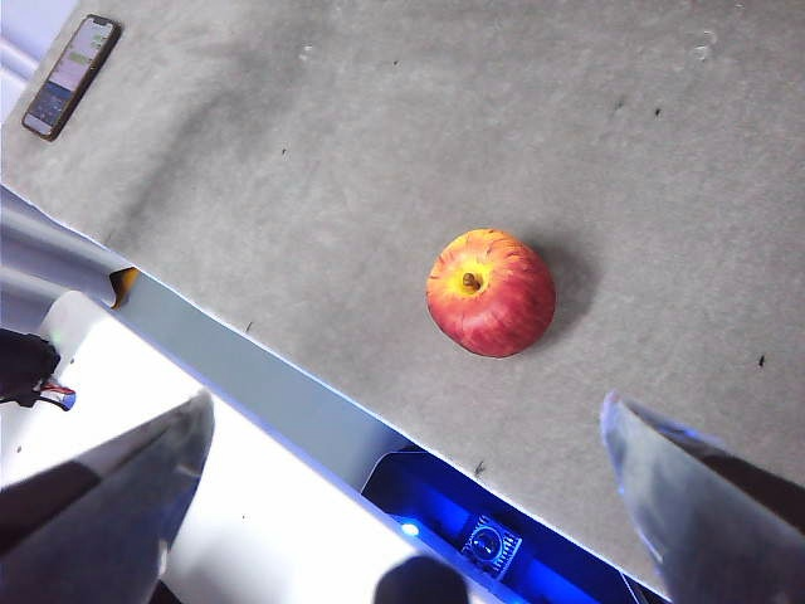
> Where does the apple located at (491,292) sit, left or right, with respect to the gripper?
right
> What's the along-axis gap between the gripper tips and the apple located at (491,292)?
approximately 0.166 m
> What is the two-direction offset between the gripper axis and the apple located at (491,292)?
right: 0.042 m, down: 0.032 m
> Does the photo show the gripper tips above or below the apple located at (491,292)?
below
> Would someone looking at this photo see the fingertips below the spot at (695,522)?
no
